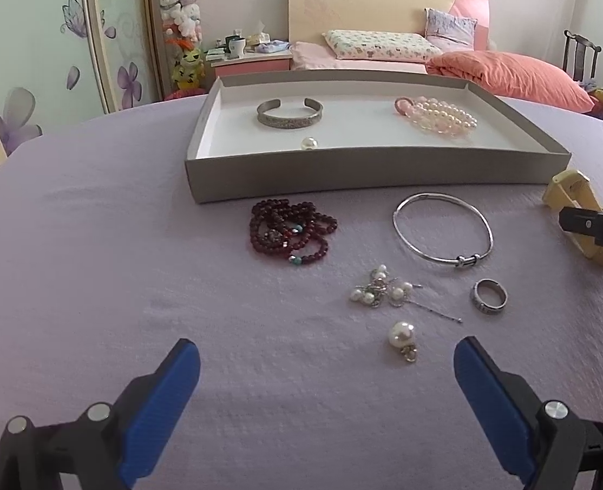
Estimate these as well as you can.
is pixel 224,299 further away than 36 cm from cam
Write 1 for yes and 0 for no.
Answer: 0
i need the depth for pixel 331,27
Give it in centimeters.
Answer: 180.2 cm
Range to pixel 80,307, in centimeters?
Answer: 16.2 cm
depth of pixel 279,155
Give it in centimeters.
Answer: 20.3 cm
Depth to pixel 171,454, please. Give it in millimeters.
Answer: 109 mm
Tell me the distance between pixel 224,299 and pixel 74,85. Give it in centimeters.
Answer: 127.9 cm
